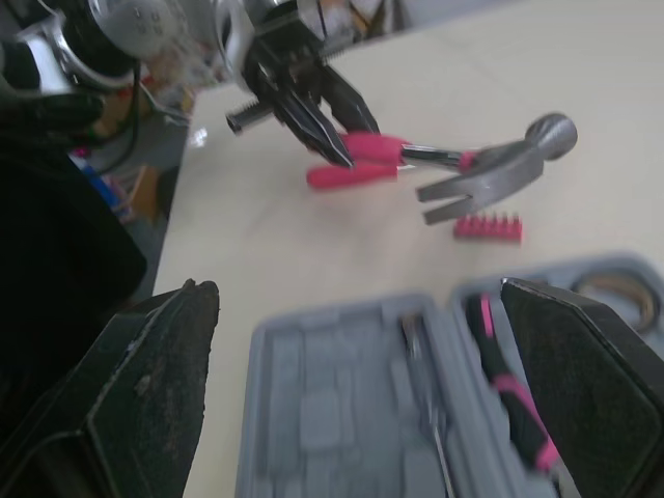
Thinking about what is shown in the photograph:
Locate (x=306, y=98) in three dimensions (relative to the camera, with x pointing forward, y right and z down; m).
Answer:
(0.275, -0.018, -0.104)

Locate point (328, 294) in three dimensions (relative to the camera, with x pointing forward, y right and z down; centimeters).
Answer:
(29.6, -0.4, 3.2)

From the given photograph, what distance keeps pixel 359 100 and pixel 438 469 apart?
24.2cm

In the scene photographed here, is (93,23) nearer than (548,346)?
No

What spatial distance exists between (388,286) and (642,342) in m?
0.225

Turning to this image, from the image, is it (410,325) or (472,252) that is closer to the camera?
(410,325)

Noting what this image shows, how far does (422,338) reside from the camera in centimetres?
23.9

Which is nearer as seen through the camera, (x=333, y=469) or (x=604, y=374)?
(x=604, y=374)

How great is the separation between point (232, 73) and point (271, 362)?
206 millimetres

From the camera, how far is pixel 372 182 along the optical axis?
38.5 cm

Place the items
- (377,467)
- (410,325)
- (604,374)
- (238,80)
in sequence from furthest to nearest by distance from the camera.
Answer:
(238,80) → (410,325) → (377,467) → (604,374)

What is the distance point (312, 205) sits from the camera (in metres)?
0.383

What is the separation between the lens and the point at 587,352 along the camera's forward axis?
0.223 ft

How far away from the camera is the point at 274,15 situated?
261mm

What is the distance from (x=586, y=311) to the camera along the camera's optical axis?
0.071 meters

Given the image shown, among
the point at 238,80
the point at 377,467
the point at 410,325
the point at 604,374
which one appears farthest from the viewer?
the point at 238,80

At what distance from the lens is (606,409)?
64 mm

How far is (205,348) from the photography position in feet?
0.302

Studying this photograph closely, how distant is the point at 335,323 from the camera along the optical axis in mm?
266

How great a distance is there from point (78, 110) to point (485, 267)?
335 mm

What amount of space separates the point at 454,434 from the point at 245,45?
0.883 feet

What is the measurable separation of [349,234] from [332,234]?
1.5cm

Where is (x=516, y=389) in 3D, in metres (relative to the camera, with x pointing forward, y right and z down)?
(0.201, 0.092, 0.070)
